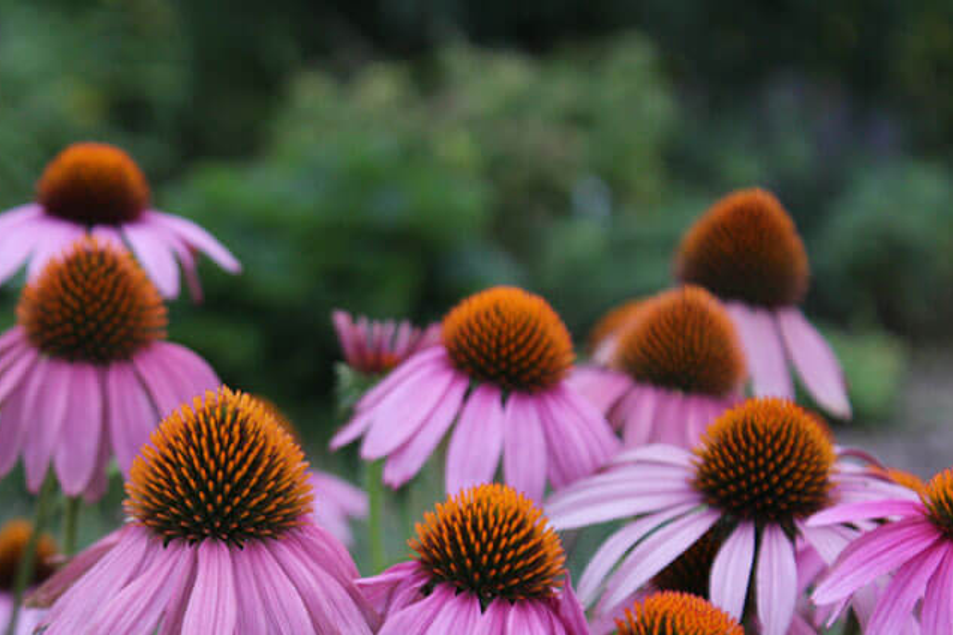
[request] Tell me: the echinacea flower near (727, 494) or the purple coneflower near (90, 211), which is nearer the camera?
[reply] The echinacea flower.
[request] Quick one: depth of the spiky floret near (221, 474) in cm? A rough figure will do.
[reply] 46 cm.
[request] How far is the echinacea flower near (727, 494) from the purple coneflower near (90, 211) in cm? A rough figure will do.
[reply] 22 cm.
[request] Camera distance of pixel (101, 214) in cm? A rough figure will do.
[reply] 65 cm.
